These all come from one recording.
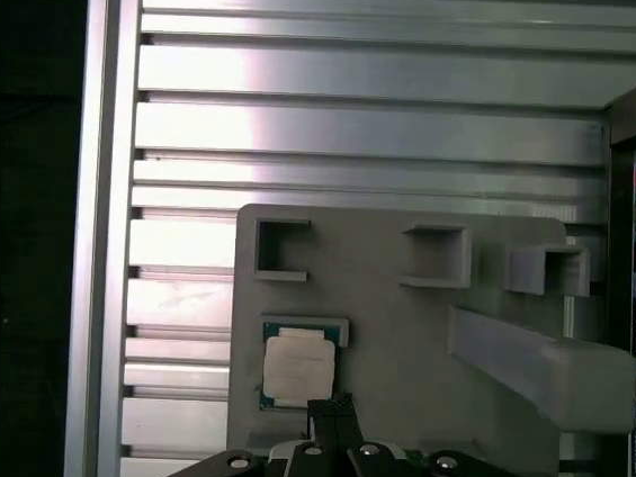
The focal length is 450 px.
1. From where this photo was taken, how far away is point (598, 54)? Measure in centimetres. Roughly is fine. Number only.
31
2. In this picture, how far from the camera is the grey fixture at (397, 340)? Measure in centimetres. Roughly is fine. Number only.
29
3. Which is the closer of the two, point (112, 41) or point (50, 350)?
point (112, 41)
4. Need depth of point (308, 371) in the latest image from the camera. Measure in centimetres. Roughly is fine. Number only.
28
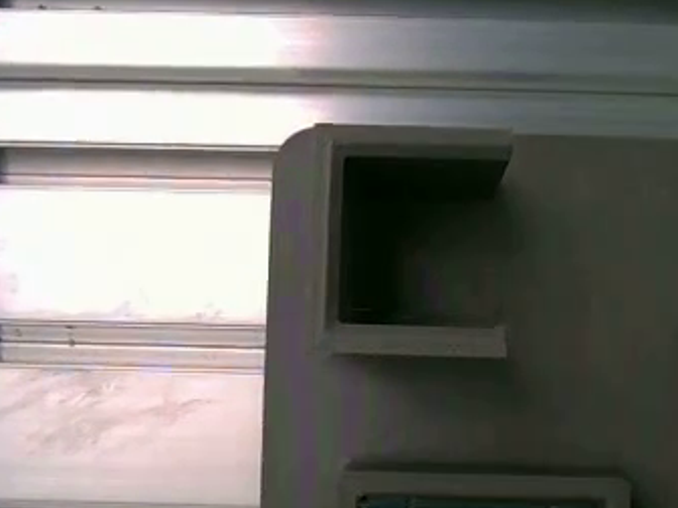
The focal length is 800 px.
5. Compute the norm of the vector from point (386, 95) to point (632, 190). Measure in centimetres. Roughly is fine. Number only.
6
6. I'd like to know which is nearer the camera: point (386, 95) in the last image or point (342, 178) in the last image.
point (342, 178) in the last image
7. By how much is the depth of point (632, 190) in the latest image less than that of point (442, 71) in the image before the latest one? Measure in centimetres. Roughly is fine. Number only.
14
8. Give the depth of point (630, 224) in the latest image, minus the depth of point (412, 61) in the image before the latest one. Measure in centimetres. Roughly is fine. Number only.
-14
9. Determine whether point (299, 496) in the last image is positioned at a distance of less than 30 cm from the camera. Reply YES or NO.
YES
